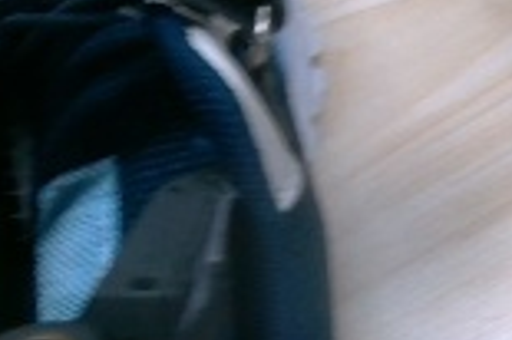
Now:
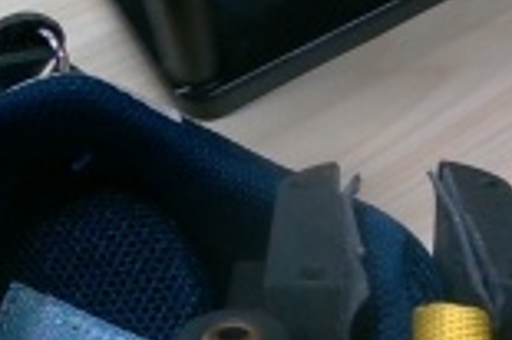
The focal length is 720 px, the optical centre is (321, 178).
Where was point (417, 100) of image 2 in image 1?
out of view
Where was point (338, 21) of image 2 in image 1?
out of view
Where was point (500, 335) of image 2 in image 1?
on the gripper
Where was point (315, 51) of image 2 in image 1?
out of view
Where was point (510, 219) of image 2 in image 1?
on the gripper
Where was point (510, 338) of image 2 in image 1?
on the gripper
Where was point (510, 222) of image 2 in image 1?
on the gripper
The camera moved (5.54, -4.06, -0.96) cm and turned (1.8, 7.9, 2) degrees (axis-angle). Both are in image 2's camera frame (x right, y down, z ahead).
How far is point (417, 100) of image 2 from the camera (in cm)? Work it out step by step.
Match in image 1: out of view, so can't triangulate
Estimated depth ≈ 23.4 cm
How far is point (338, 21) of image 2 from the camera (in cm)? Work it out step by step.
Match in image 1: out of view, so can't triangulate
Estimated depth ≈ 23.3 cm
